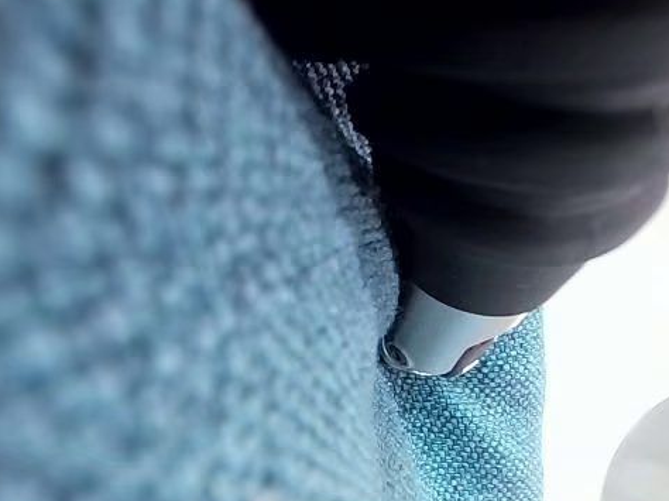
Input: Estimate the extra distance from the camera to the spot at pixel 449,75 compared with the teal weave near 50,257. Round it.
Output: 4 centimetres
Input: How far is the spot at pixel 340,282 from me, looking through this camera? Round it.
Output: 9 centimetres
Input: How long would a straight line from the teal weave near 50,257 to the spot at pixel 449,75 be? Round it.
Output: 6 centimetres
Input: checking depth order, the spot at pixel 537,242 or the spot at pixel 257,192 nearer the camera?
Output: The spot at pixel 257,192
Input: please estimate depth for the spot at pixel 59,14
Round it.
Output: 4 centimetres
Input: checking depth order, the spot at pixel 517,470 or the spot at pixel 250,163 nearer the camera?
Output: The spot at pixel 250,163
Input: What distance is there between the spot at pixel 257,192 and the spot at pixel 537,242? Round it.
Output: 6 centimetres
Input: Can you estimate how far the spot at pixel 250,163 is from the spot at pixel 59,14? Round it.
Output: 3 centimetres
